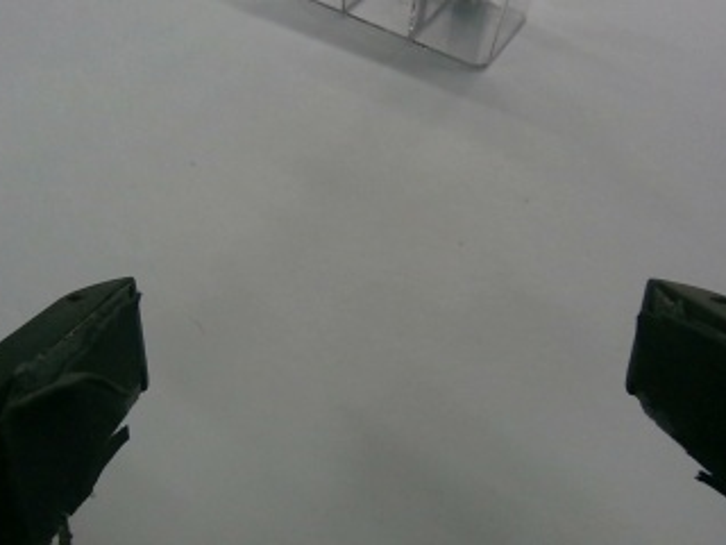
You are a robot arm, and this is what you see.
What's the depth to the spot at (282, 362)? Around 16.8 cm.
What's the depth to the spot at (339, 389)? Around 16.5 cm.
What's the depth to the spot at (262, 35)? Around 25.8 cm.
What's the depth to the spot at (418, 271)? Around 19.0 cm.
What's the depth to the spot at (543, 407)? Around 16.5 cm.
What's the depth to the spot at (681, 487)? Around 15.4 cm.
